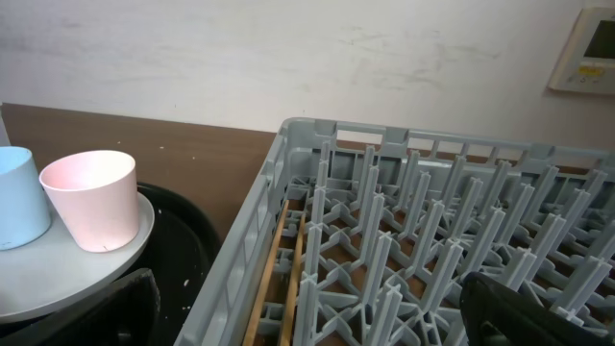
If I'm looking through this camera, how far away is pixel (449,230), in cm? Roughly 36.2 centimetres
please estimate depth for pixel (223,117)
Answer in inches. Roughly 24.9 inches
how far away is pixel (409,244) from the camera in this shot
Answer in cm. Roughly 35.1 centimetres
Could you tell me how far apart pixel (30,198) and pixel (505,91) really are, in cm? Roughly 68.9 centimetres
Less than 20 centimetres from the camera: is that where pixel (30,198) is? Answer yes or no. No
